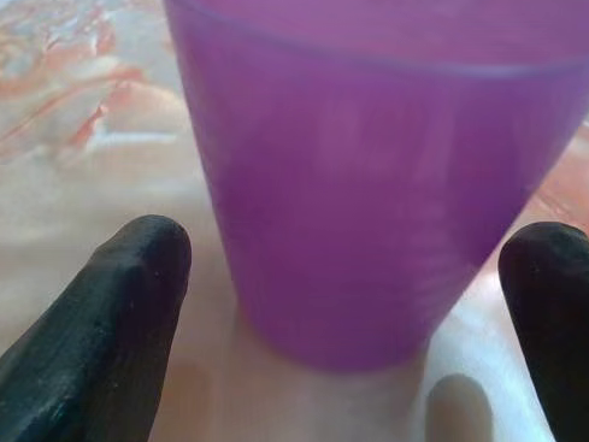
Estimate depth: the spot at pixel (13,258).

About 134 millimeters

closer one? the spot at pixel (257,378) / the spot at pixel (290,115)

The spot at pixel (290,115)

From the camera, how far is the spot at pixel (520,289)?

About 91 millimeters

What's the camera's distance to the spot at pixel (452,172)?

About 67 millimeters

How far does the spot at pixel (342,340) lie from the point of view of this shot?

About 103 millimeters

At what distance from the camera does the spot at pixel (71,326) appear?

About 64 millimeters

